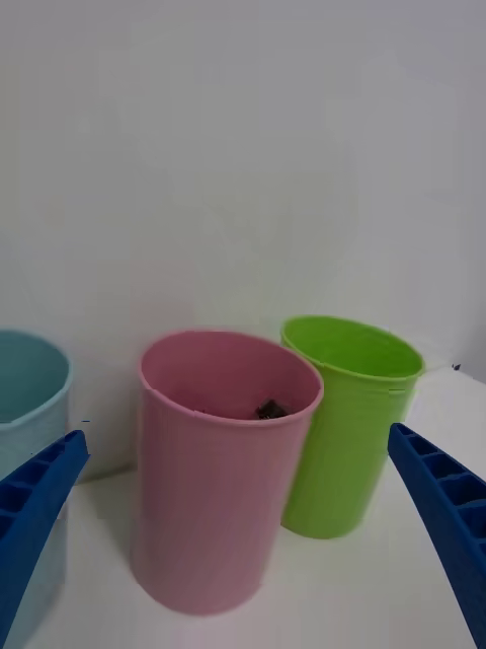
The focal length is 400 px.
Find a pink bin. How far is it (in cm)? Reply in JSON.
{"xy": [217, 469], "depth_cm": 29.6}
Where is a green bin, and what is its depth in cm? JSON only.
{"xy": [349, 431], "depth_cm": 40.7}
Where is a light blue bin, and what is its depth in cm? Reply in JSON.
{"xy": [24, 426], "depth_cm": 24.7}
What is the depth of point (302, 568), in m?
0.426
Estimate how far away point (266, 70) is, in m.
0.408
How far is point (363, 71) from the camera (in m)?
0.476
